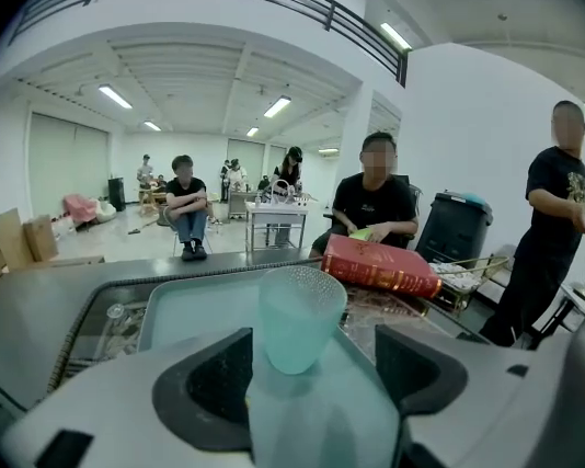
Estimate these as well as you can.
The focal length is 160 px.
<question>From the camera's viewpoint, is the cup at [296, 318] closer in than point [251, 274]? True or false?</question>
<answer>True</answer>
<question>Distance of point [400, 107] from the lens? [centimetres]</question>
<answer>200.3 cm</answer>
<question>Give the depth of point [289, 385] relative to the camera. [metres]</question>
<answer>0.129 m</answer>
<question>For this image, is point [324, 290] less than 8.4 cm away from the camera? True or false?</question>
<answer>False</answer>
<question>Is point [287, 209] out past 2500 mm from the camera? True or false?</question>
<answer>False</answer>
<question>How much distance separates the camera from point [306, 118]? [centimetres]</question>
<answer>377.7 cm</answer>
